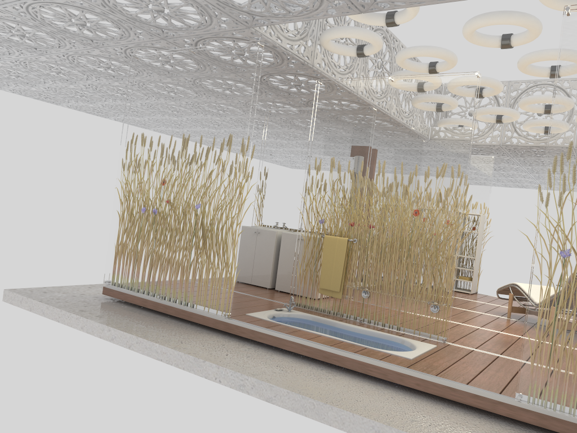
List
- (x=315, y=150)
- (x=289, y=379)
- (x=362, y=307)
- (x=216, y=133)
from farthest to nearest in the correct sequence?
(x=315, y=150) → (x=362, y=307) → (x=216, y=133) → (x=289, y=379)

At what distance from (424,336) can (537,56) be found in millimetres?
3197

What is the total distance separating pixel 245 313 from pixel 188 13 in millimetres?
2937

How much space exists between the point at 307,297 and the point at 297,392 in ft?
7.32

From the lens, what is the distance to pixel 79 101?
33.1 feet

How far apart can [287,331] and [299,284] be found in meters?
1.28

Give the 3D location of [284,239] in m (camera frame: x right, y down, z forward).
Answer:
(-0.05, 0.31, 6.65)

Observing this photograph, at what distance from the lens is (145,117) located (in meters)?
5.43

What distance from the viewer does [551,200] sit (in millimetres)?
3233

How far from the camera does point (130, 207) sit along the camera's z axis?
17.9 ft

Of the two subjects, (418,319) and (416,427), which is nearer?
(416,427)

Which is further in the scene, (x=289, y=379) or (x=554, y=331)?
(x=289, y=379)

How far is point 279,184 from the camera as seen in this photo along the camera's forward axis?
742 centimetres

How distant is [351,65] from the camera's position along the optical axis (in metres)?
6.74

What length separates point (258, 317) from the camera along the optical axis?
486cm

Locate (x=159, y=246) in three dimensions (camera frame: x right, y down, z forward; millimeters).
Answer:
(-1333, 306, 5174)

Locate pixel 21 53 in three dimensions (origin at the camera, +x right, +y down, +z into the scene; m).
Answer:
(-3.70, -2.26, 6.92)

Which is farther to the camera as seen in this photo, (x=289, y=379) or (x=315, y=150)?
(x=315, y=150)

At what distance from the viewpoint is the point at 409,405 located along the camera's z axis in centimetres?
344

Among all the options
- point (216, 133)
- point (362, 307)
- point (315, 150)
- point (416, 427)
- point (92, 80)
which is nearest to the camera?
point (416, 427)

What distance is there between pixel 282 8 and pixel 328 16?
0.41m

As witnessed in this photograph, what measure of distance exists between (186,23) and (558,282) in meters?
4.02

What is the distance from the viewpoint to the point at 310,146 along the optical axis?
5.73 m
